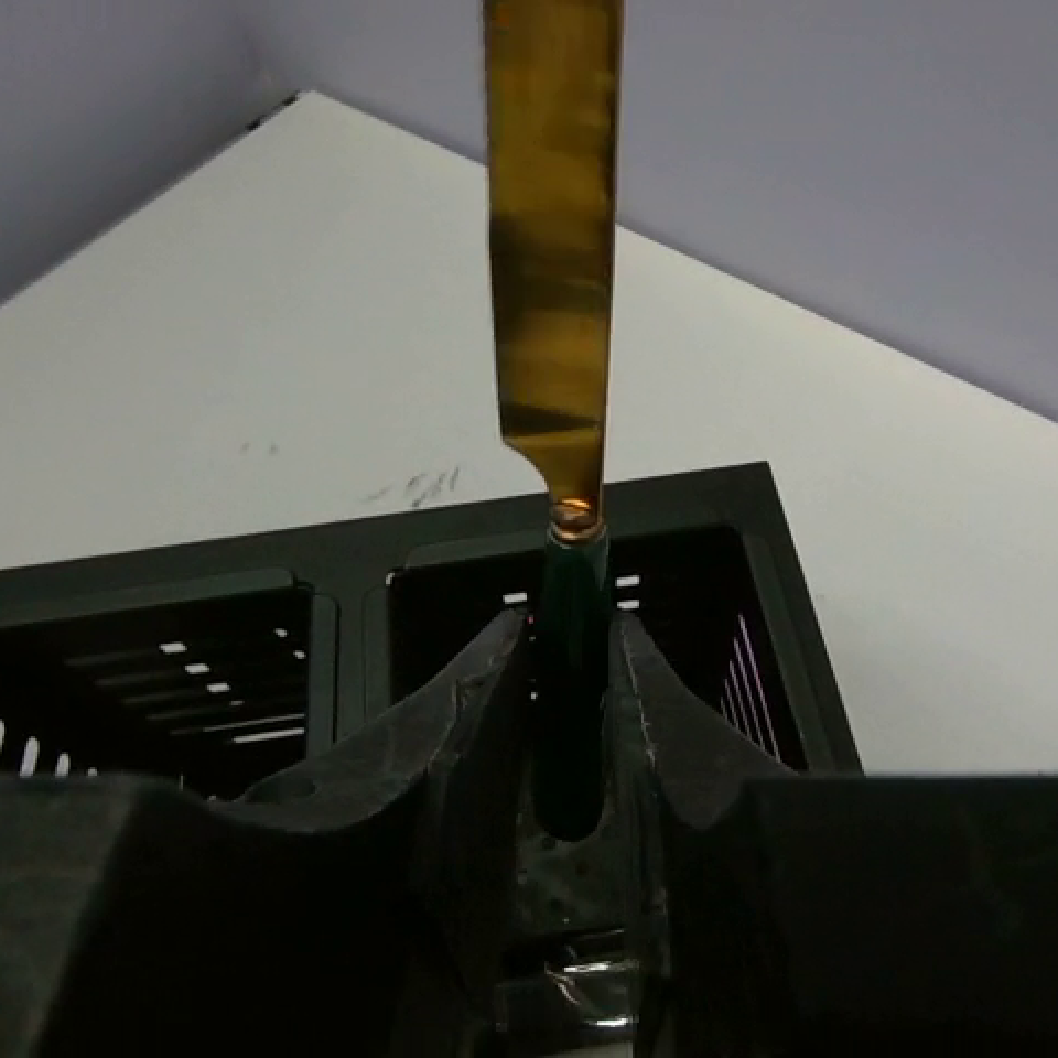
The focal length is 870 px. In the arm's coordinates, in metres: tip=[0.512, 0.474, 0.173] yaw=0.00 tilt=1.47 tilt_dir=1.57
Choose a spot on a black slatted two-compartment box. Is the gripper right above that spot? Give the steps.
Black slatted two-compartment box: at (199, 666)
Spot straight below the gripper: (566, 631)
Error right in the picture ≈ -0.091 m
Error up in the picture ≈ 0.017 m, after correcting for the viewing angle (in raw pixels, the point is below the landing spot)
Picture right, in the arm's axes = (cos(yaw), sin(yaw)) = (cos(0.00), sin(0.00)) = (1.000, 0.000)
Picture up, in the arm's axes = (-sin(yaw), cos(yaw)) = (0.000, 1.000)
Move = error right · picture right + error up · picture up = -0.091 · (1.000, 0.000) + 0.017 · (0.000, 1.000) = (-0.091, 0.017) m
New position = tip + move = (0.512, 0.474) + (-0.091, 0.017) = (0.421, 0.491) m
Distance to move = √((-0.091)² + 0.017²) = 0.093 m
Lined up (within 0.02 m)? 0.093 ≥ 0.02, so no
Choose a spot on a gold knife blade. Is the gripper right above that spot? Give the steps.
Gold knife blade: at (552, 49)
Spot straight below the gripper: (566, 631)
Error right in the picture ≈ 0.006 m
Error up in the picture ≈ 0.013 m
Picture right, in the arm's axes = (cos(yaw), sin(yaw)) = (cos(0.00), sin(0.00)) = (1.000, 0.000)
Picture up, in the arm's axes = (-sin(yaw), cos(yaw)) = (0.000, 1.000)
Move = error right · picture right + error up · picture up = 0.006 · (1.000, 0.000) + 0.013 · (0.000, 1.000) = (0.006, 0.013) m
New position = tip + move = (0.512, 0.474) + (0.006, 0.013) = (0.518, 0.487) m
Distance to move = √(0.006² + 0.013²) = 0.014 m
Lined up (within 0.02 m)? 0.014 < 0.02, so yes
